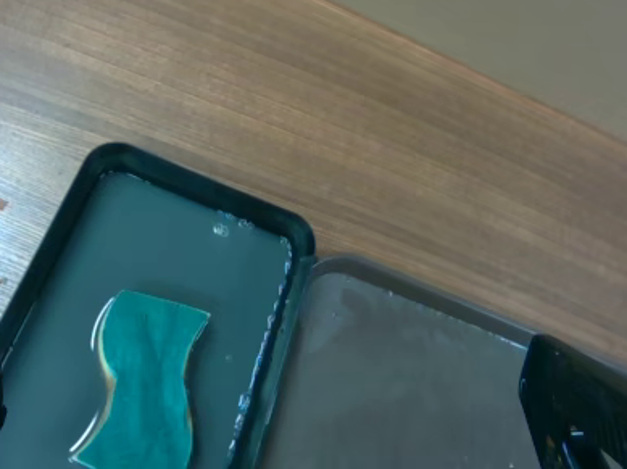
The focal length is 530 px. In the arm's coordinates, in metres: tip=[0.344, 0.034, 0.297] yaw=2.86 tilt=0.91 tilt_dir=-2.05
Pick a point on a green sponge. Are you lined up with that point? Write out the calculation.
Green sponge: pixel (149, 331)
Where the gripper would land, going straight down: (152, 400)
Offset right in the image ≈ -0.007 m
Offset up in the image ≈ 0.045 m
Image right, in the arm's axes = (cos(yaw), sin(yaw)) = (cos(2.86), sin(2.86)) = (-0.961, 0.278)
Image up, in the arm's axes = (-sin(yaw), cos(yaw)) = (-0.278, -0.961)
Move = offset right × image right + offset up × image up = -0.007 × (-0.961, 0.278) + 0.045 × (-0.278, -0.961) = (-0.006, -0.045) m
New position = tip + move = (0.344, 0.034) + (-0.006, -0.045) = (0.338, -0.011) m
Distance to move = √((-0.006)² + (-0.045)²) = 0.045 m
Lined up (within 0.02 m)? 0.045 ≥ 0.02, so no
